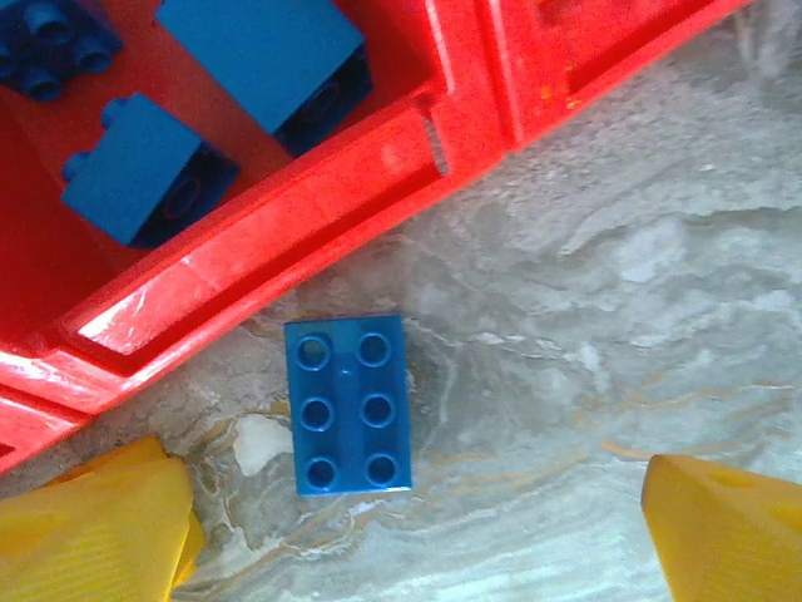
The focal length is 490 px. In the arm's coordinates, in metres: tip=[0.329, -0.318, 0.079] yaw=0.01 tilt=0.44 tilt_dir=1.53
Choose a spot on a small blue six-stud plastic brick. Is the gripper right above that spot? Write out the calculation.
Small blue six-stud plastic brick: at (347, 404)
Going straight down, the gripper lands at: (410, 431)
Error right in the picture ~ -0.017 m
Error up in the picture ~ 0.008 m
Picture right, in the arm's axes = (cos(yaw), sin(yaw)) = (cos(0.01), sin(0.01)) = (1.000, 0.010)
Picture up, in the arm's axes = (-sin(yaw), cos(yaw)) = (-0.010, 1.000)
Move = error right * picture right + error up * picture up = -0.017 * (1.000, 0.010) + 0.008 * (-0.010, 1.000) = (-0.017, 0.008) m
Goal = tip + move = (0.329, -0.318) + (-0.017, 0.008) = (0.312, -0.310) m
Distance to move = sqrt((-0.017)**2 + 0.008**2) = 0.019 m
Lined up (within 0.02 m)? 0.019 < 0.02, so yes
